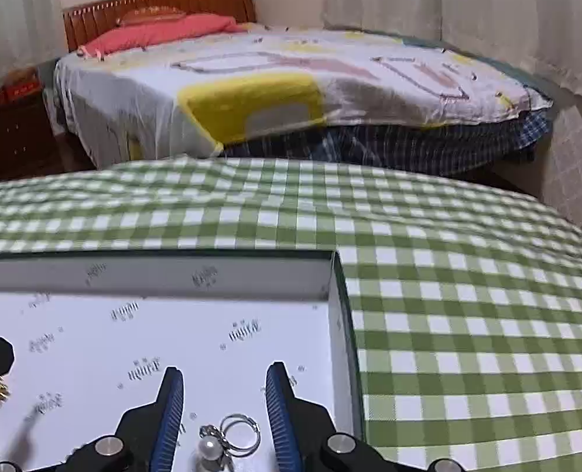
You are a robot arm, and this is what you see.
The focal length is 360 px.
What's the distance to the checked cloth at <467, 298> from the camera position? Round it.
Answer:
23 centimetres
What's the distance to the spot at <329, 63> from the camera position? Round it.
Answer:
66 centimetres
What's the distance to the spot at <117, 97> from the camera position? Round it.
Answer:
62 centimetres
What's the distance to the spot at <427, 164> from the camera position? Round it.
Answer:
77 centimetres
